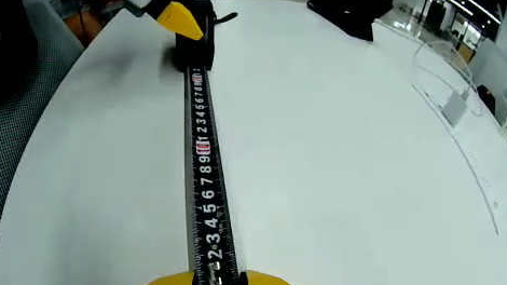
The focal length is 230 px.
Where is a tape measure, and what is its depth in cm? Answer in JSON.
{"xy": [216, 272], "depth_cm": 11.0}
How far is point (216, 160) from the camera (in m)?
0.17
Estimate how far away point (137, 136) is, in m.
0.19
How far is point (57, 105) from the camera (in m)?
0.23
